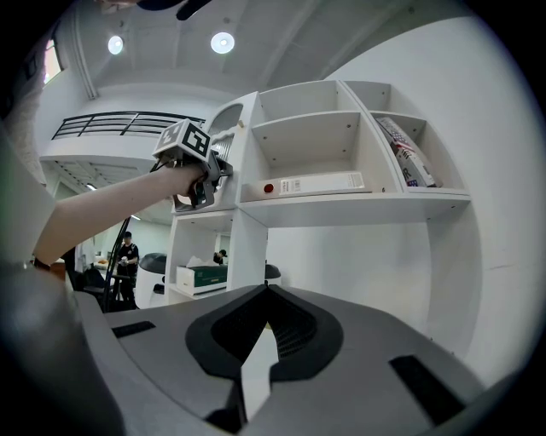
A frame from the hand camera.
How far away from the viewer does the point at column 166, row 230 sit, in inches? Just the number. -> 185.7
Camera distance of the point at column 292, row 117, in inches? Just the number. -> 14.4
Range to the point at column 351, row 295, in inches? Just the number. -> 24.5
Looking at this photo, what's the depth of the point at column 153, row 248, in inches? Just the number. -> 169.9
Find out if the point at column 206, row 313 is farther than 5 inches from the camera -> No.
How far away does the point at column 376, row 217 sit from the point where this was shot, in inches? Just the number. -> 13.2
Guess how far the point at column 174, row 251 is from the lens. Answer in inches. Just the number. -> 15.2
